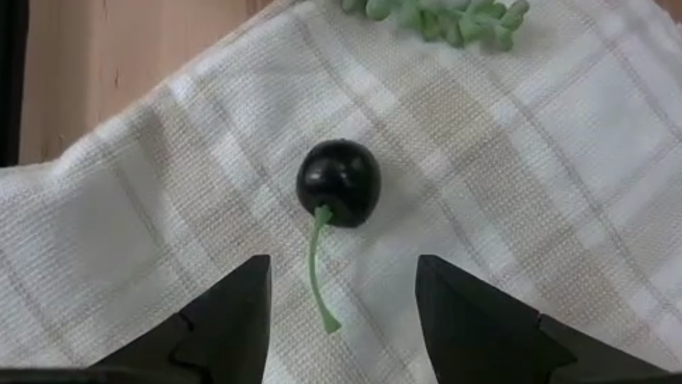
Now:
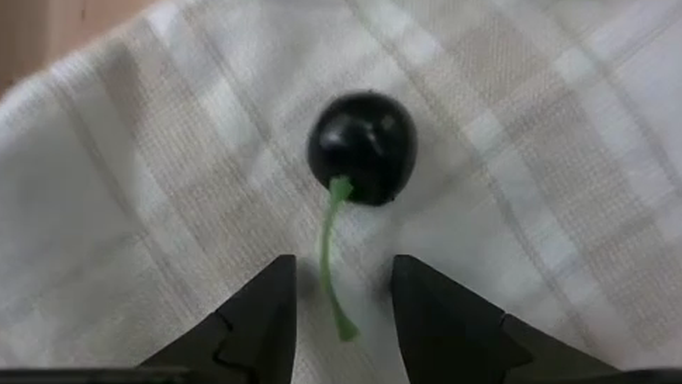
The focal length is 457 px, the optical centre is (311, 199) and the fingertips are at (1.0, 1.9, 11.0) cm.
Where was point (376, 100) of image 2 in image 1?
[347, 147]
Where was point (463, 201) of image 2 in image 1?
[422, 222]
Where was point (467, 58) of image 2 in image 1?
[420, 108]
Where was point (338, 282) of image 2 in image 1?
[323, 288]
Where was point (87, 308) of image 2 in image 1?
[129, 315]
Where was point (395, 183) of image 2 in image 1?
[365, 210]
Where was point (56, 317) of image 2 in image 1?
[106, 322]
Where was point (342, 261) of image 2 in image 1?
[326, 272]
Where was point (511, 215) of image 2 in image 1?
[461, 232]
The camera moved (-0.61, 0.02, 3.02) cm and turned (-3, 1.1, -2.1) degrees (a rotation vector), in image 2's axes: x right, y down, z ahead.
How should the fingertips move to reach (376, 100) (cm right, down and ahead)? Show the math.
Same point in image 1: (347, 147)
Lens distortion: small
With the camera's turn undone = (347, 147) rotated by (3, -1.1, 2.1) degrees = (341, 124)
Shift in x = 341 − 376 = -35 px
Pixels from centre = 341 − 311 = 30 px
Depth = (focal length × move right − pixels from centre × move ahead) / shift = (457 × (-0.61) − 30 × 3.02) / (-35) = (-278.77 − 90.6) / (-35) = -369.37 / (-35) = 10.6 cm
Right of the camera = (x − centre x) × depth / focal length = (376 − 311) × 10.6 / 457 = 1.5 cm
Down from the camera = (y − centre y) × depth / focal length = (100 − 199) × 10.6 / 457 = -2.3 cm
From the fingertips = (right, down, depth) − fingertips = (1.5, -2.3, 10.6) − (1.0, 1.9, 11.0) = (0.5, -4.2, -0.4) cm
Between the fingers? no
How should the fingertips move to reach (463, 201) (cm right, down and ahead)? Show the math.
Same point in image 1: (422, 222)
Lens distortion: small
With the camera's turn undone = (422, 222) rotated by (3, -1.1, 2.1) degrees = (412, 202)
Shift in x = 412 − 463 = -51 px
Pixels from centre = 412 − 311 = 101 px
Depth = (focal length × move right − pixels from centre × move ahead) / shift = (457 × (-0.61) − 101 × 3.02) / (-51) = (-278.77 − 305.02) / (-51) = -583.79 / (-51) = 11.4 cm
Right of the camera = (x − centre x) × depth / focal length = (463 − 311) × 11.4 / 457 = 3.8 cm
Down from the camera = (y − centre y) × depth / focal length = (201 − 199) × 11.4 / 457 = 0.0 cm
From the fingertips = (right, down, depth) − fingertips = (3.8, 0.0, 11.4) − (1.0, 1.9, 11.0) = (2.8, -1.9, 0.4) cm
Between the fingers? maybe
